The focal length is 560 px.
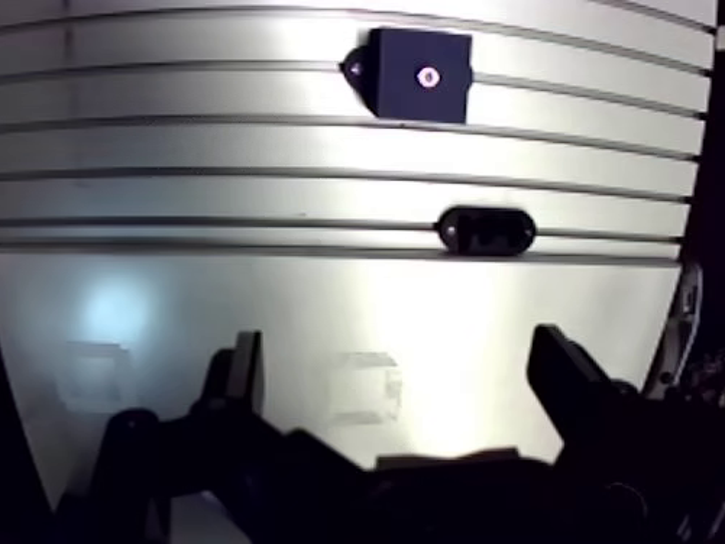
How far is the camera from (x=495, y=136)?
518 mm

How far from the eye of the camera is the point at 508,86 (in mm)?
501

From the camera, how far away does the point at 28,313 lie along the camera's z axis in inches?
20.36

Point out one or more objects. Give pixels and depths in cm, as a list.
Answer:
- small black oval holder [488,229]: 53.4 cm
- smooth metal plate [198,311]: 54.3 cm

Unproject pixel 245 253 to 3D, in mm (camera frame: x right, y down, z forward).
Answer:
(-112, -18, 527)

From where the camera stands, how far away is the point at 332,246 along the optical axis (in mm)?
544

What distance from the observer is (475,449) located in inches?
26.04

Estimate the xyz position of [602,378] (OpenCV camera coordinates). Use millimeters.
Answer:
(67, 29, 141)

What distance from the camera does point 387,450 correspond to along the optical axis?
25.44 inches

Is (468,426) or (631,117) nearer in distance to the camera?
(631,117)

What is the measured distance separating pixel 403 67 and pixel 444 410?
1.280ft

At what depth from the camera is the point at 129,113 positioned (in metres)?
0.47

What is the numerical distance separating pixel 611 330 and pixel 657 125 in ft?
0.79

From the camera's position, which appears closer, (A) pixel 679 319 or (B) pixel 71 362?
(B) pixel 71 362

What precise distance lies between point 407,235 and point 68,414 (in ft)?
1.45

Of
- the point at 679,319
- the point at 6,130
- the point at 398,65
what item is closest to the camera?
the point at 398,65

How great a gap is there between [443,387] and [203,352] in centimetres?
26.8

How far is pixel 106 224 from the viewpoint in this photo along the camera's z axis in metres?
0.51
